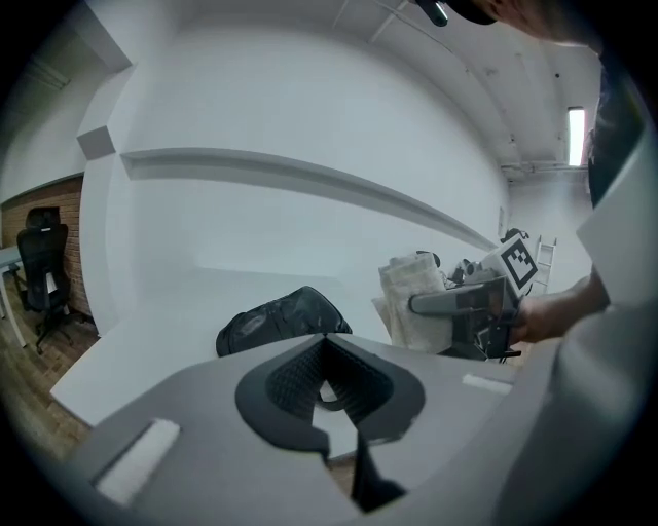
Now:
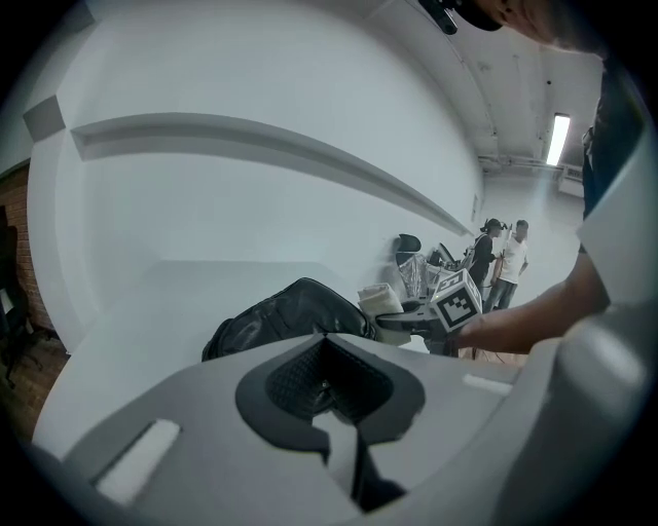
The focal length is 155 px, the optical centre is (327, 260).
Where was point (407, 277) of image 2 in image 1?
hidden
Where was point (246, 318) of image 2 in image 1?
[255, 313]
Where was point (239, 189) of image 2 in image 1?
[264, 211]
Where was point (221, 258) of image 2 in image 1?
[247, 269]
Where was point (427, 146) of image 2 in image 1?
[441, 162]
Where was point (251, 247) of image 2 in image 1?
[273, 260]
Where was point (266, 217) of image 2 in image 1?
[287, 235]
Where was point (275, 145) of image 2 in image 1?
[294, 173]
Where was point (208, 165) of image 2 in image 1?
[238, 191]
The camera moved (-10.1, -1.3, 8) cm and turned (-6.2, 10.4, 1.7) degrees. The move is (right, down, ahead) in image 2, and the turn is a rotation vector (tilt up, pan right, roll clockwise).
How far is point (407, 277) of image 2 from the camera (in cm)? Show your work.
Same point in image 1: hidden, so can't triangulate
Estimated depth ≈ 129.7 cm
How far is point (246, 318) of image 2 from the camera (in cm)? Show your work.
Same point in image 1: (255, 313)
Lens distortion: too large to triangulate
Estimated depth ≈ 31.8 cm
